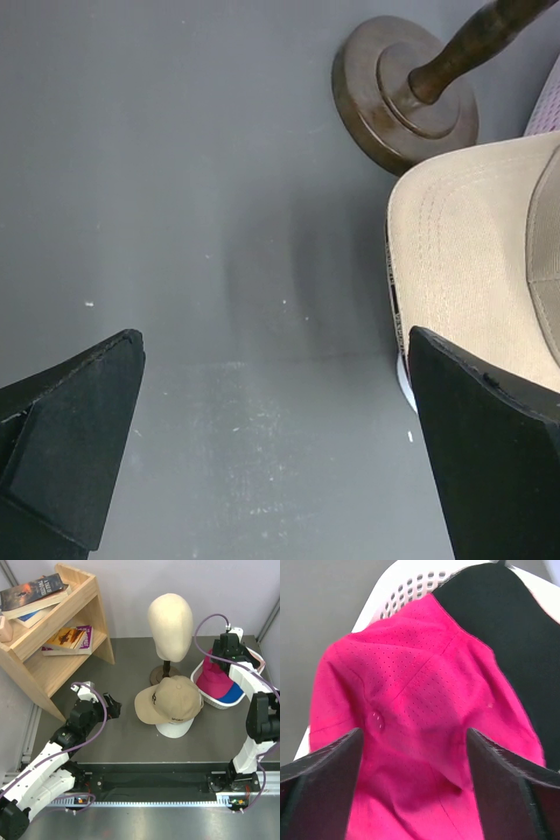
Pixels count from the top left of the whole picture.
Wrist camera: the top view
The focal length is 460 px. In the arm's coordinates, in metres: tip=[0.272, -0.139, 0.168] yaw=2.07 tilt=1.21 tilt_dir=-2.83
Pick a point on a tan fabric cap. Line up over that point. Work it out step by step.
Tan fabric cap: at (521, 269)
Spot straight below the gripper: (168, 377)
Offset right in the image ≈ 0.146 m
Offset up in the image ≈ 0.048 m
Image right, in the arm's axes = (cos(yaw), sin(yaw)) = (cos(2.07), sin(2.07)) = (-0.479, 0.878)
Image up, in the arm's axes = (-sin(yaw), cos(yaw)) = (-0.878, -0.479)
Move = offset right · image right + offset up · image up = 0.146 · (-0.479, 0.878) + 0.048 · (-0.878, -0.479) = (-0.112, 0.105) m
New position = tip + move = (0.272, -0.139) + (-0.112, 0.105) = (0.160, -0.034) m
Length of the move = √((-0.112)² + 0.105²) = 0.154 m
Lined up already (within 0.02 m)? 0.154 ≥ 0.02, so no
